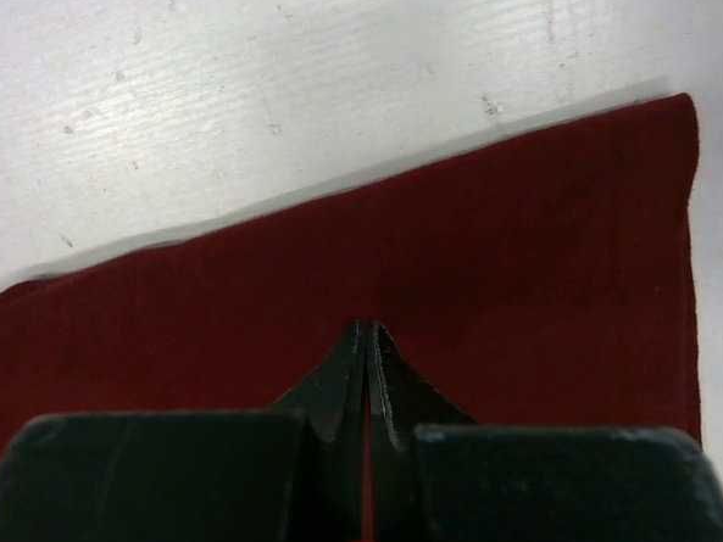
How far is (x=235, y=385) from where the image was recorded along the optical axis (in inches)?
7.12

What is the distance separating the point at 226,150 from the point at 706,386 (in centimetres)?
19.1

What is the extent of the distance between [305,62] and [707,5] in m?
0.111

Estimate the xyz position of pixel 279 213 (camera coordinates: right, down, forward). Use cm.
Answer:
(-2.7, -1.9, 15.9)

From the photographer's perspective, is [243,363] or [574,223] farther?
[243,363]

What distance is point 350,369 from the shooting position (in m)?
0.101

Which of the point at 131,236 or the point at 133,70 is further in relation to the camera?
the point at 131,236

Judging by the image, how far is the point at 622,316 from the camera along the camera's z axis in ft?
0.518

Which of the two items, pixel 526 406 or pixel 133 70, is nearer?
pixel 133 70

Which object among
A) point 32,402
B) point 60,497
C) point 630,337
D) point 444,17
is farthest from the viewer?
point 32,402

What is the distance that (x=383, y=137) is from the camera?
149 mm

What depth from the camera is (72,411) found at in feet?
0.626

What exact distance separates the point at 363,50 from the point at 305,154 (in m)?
0.036

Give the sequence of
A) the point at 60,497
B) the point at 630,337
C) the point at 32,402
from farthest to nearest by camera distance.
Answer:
the point at 32,402, the point at 630,337, the point at 60,497

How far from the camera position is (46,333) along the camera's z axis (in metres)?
0.180

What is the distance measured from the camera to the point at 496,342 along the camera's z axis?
16.6 centimetres

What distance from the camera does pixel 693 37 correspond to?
12.9cm

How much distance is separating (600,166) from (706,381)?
97 millimetres

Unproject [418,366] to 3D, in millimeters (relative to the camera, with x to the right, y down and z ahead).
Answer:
(21, 34, 172)

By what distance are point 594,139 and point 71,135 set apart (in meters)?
0.166

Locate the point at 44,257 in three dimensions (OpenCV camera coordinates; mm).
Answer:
(-118, -5, 179)

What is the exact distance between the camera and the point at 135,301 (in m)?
0.172

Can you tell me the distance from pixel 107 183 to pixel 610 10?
16.4 centimetres
